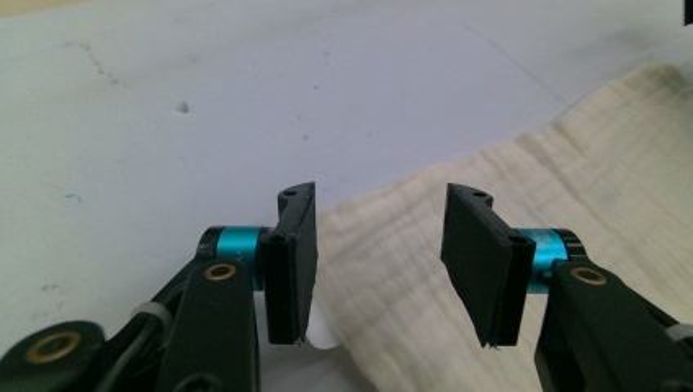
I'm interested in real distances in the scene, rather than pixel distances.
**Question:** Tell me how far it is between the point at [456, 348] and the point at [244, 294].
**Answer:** It's about 100 mm.

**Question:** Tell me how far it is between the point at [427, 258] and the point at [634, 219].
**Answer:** It's about 118 mm.

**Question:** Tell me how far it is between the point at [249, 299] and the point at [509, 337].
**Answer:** It's about 54 mm.

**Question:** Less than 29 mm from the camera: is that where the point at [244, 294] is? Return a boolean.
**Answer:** False

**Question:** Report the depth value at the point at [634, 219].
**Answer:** The depth is 180 mm.

